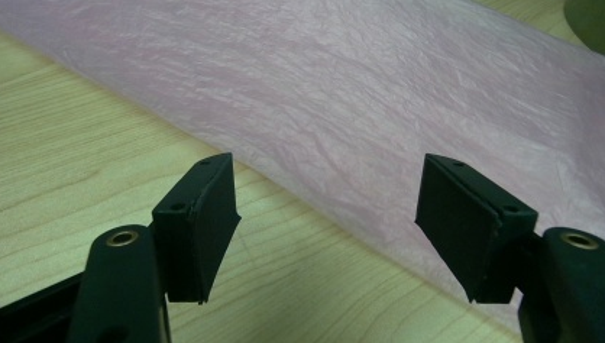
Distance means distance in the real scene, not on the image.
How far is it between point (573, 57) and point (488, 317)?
22.8 cm

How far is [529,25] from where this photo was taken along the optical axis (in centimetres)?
26.4

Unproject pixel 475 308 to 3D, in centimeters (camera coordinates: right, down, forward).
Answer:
(7.5, 6.0, 13.5)

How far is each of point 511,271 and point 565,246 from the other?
1.4 cm

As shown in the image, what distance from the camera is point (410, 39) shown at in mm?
235

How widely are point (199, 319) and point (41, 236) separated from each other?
7.8 cm

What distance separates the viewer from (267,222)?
14.8 centimetres

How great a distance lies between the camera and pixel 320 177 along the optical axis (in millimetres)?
164

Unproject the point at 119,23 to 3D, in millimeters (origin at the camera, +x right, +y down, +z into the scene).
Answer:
(-123, -99, 210)

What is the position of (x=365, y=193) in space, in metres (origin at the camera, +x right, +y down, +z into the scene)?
(0.033, 0.011, 0.166)

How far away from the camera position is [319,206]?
6.09 inches

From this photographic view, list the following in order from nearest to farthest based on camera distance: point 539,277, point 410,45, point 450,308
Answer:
point 539,277
point 450,308
point 410,45

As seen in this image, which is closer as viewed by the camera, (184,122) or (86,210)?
(86,210)

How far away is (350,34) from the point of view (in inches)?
9.09

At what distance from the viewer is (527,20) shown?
0.268m

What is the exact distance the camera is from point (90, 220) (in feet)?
0.455

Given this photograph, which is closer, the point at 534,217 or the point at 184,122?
the point at 534,217

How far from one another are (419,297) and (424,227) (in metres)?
0.053

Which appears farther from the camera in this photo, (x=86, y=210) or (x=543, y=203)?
(x=543, y=203)

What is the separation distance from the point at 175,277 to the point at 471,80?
227 mm

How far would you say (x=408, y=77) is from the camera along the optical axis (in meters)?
0.215

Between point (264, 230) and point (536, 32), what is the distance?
278mm

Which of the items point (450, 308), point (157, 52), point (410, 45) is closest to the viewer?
point (450, 308)
